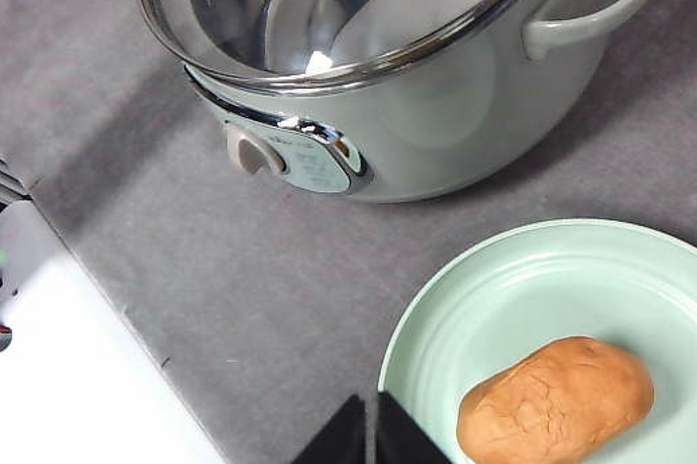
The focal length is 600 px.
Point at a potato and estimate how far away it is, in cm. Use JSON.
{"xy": [557, 406], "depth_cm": 26.6}
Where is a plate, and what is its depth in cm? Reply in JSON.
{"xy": [680, 297], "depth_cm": 31.0}
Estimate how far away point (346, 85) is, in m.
0.27
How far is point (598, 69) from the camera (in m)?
0.38
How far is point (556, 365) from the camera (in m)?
0.27
